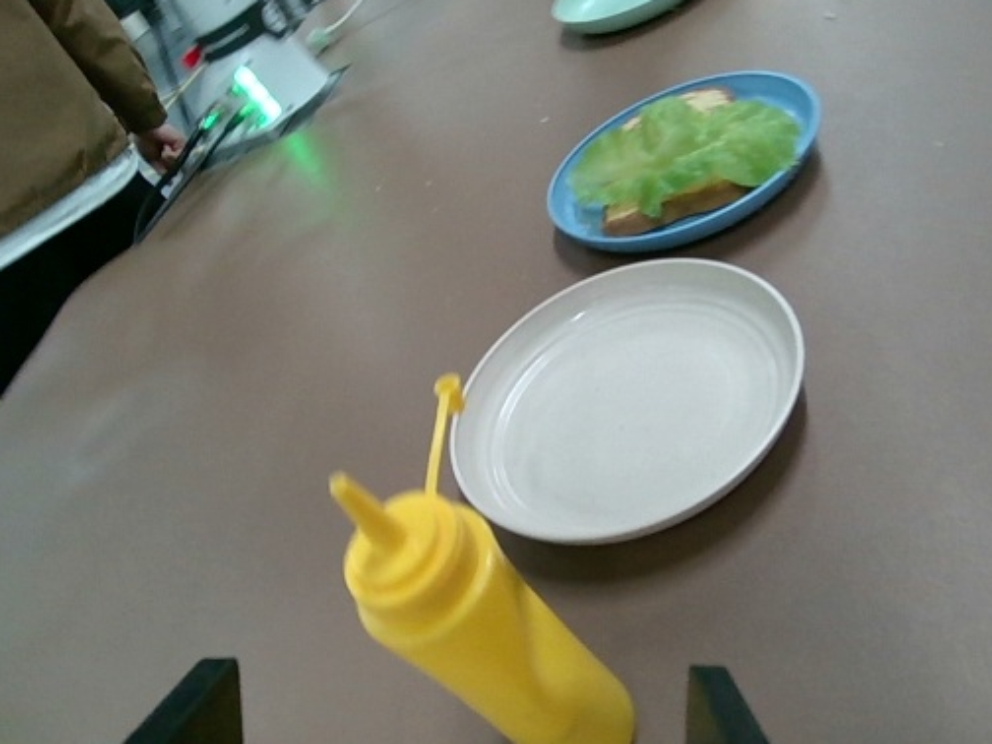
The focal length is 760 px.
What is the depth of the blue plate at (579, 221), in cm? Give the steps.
True span ≈ 19.4 cm
Opposite edges: (558, 227), (815, 98)
Span in the image = √((815 - 558)² + (227 - 98)²) = 288 px
Distance = focal length · true span / span in the image = 760 · 19.4 / 288 = 51.2 cm
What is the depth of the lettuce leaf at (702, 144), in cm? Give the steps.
True span ≈ 15.9 cm
Opposite edges: (569, 184), (789, 118)
Span in the image = √((789 - 569)² + (184 - 118)²) = 230 px
Distance = focal length · true span / span in the image = 760 · 15.9 / 230 = 52.5 cm
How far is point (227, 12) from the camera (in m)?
1.045
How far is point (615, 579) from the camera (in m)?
0.359
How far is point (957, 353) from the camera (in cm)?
36.2
